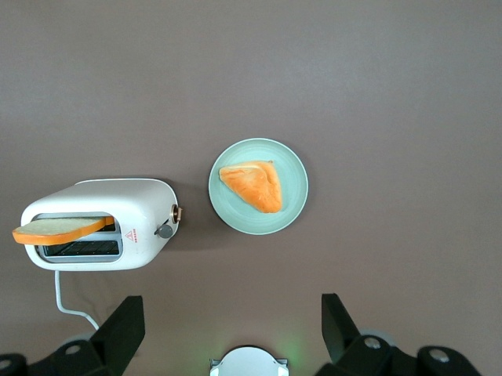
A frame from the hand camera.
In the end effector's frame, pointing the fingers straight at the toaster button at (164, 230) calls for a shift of 142 mm left and 61 mm down.
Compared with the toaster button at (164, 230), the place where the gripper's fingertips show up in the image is lower.
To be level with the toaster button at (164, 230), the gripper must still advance 343 mm.
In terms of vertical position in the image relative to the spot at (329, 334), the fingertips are further up.
